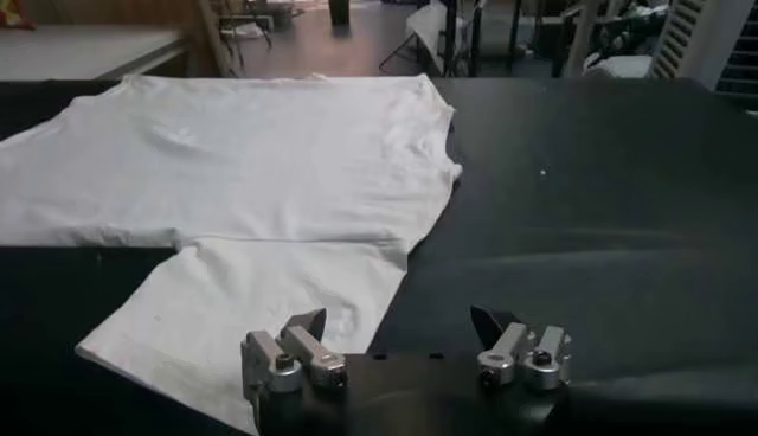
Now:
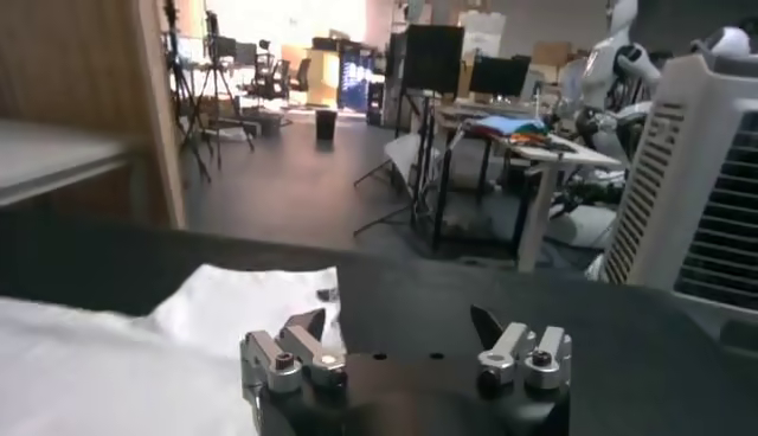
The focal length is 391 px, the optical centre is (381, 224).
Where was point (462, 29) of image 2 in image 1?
out of view
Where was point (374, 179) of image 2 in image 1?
[400, 57]
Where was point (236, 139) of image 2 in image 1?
[251, 36]
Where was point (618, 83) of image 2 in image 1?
out of view
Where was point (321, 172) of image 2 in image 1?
[344, 59]
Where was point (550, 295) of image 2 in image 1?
[589, 87]
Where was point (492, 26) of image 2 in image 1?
out of view
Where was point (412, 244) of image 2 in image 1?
hidden
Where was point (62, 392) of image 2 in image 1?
[253, 161]
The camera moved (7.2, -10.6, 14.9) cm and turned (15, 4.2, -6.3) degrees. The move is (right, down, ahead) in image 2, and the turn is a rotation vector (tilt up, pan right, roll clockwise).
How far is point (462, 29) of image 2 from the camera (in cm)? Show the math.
Same point in image 1: out of view, so can't triangulate
Estimated depth ≈ 189.7 cm
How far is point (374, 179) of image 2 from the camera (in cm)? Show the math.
Same point in image 1: (400, 57)
Lens distortion: small
Corrected for the turn = (400, 57) rotated by (-15, -4.2, 6.3) degrees = (382, 170)
Parallax in y = 170 − 179 = -9 px, too small to triangulate
Estimated depth ≈ 371.2 cm
